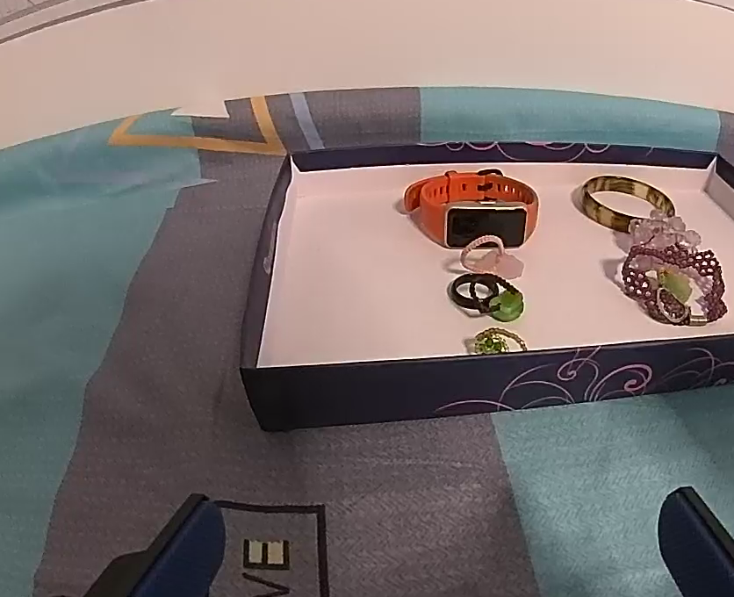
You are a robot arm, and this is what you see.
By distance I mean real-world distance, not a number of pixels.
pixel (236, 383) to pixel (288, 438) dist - 36 mm
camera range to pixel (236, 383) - 212 mm
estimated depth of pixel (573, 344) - 217 mm
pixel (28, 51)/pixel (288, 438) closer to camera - pixel (288, 438)
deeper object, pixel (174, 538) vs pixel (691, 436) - pixel (691, 436)
